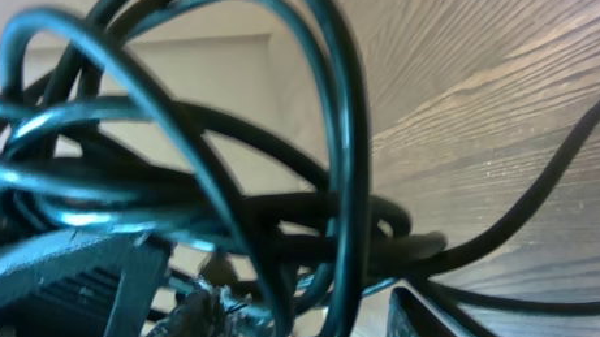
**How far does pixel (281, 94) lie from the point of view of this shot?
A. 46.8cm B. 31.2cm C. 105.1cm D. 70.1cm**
C. 105.1cm

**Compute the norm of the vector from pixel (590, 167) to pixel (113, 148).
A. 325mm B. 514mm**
A. 325mm

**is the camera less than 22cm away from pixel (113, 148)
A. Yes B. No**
A. Yes

